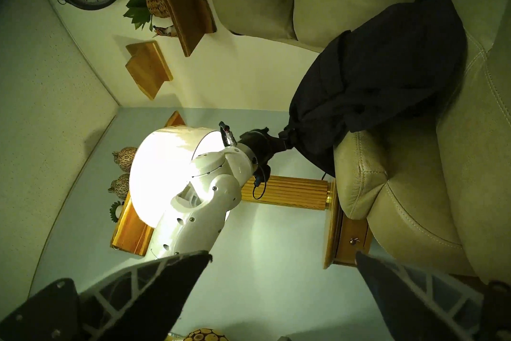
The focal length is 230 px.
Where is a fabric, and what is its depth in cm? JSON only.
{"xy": [383, 71], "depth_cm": 31.1}
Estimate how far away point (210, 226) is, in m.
0.394
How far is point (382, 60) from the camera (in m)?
0.309
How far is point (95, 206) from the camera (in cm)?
142.7
